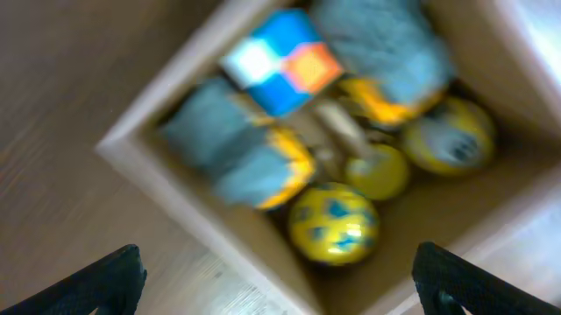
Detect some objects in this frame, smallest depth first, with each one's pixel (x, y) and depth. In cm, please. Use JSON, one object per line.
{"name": "cardboard box", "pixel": [479, 217], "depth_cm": 17.5}
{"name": "colorful cube", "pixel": [284, 63], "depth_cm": 18.1}
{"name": "yellow round object", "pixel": [456, 138], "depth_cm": 19.3}
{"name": "yellow round object", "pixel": [332, 224], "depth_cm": 19.9}
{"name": "yellow round object", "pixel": [383, 177], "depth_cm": 24.5}

